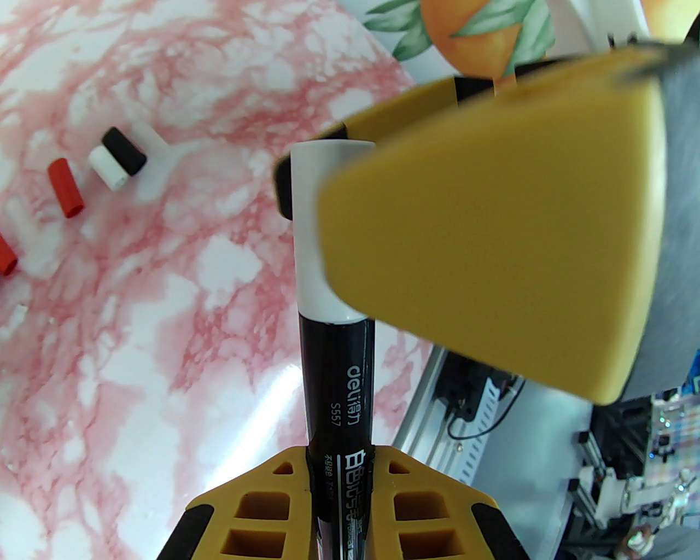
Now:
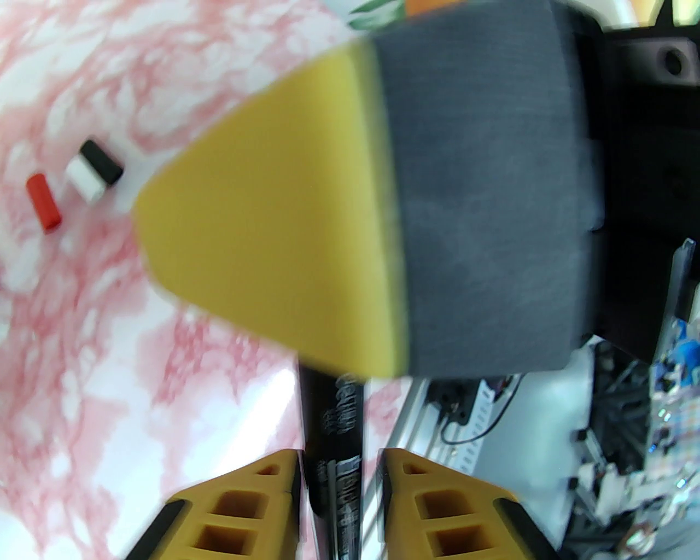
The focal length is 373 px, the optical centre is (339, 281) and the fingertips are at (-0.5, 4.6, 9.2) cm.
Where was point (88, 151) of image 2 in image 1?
[111, 140]
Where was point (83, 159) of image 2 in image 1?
[106, 147]
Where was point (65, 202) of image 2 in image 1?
[87, 189]
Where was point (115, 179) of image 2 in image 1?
[138, 168]
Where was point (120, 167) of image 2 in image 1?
[144, 156]
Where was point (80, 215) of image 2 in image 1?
[102, 202]
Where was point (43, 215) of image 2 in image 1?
[65, 201]
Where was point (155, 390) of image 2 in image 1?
[172, 376]
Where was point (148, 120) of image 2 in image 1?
[170, 111]
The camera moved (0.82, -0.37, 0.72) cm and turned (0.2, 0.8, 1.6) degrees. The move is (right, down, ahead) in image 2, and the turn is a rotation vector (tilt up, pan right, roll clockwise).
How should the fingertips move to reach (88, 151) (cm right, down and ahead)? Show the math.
Same point in image 1: (111, 140)
Lens distortion: too large to triangulate
Depth ≈ 18.6 cm
Right of the camera ≈ -16.4 cm
Down from the camera ≈ -8.5 cm
From the fingertips = (right, down, depth) − fingertips = (-16.4, -8.5, 18.6) − (-0.5, 4.6, 9.2) = (-15.9, -13.1, 9.4) cm
If I closed now, would that point be between the fingertips? no
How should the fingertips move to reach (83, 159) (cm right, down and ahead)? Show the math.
Same point in image 1: (106, 147)
Lens distortion: too large to triangulate
Depth ≈ 18.4 cm
Right of the camera ≈ -16.7 cm
Down from the camera ≈ -8.0 cm
From the fingertips = (right, down, depth) − fingertips = (-16.7, -8.0, 18.4) − (-0.5, 4.6, 9.2) = (-16.2, -12.6, 9.2) cm
If I closed now, would that point be between the fingertips? no
